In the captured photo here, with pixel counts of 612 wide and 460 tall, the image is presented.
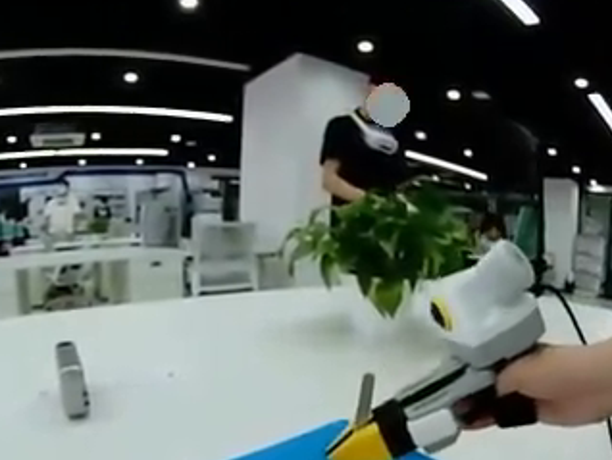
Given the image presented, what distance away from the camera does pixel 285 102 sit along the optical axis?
3.37 m

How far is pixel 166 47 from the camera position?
3.45 metres

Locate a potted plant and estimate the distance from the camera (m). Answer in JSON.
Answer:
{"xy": [382, 243], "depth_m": 0.720}

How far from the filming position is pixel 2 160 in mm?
4481

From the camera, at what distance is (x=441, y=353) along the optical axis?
2.364ft

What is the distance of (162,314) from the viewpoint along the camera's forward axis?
940mm

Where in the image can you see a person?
[362, 154]

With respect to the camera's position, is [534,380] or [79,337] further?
[79,337]

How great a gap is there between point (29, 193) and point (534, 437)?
5.80 m

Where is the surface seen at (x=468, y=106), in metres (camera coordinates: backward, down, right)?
(-4.302, -1.491, 1.859)

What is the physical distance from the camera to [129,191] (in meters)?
5.08

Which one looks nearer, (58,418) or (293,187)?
(58,418)

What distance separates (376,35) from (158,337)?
324.8cm

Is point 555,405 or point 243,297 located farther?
point 243,297

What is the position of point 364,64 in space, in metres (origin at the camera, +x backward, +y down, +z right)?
(-3.747, -1.650, 0.583)

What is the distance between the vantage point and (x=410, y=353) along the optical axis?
71.3cm

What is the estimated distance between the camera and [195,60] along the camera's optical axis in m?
3.74

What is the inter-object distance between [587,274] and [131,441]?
5900 mm

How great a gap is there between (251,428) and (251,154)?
356.8 centimetres
